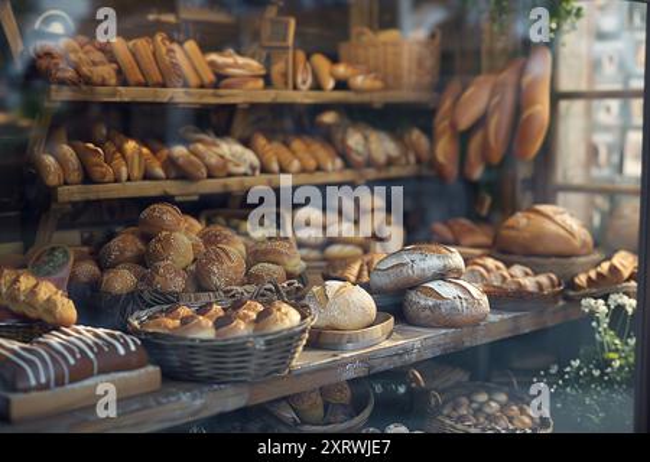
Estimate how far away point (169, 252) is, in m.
3.193
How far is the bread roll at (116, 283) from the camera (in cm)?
304.5
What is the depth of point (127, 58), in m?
3.736
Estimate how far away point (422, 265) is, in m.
3.346
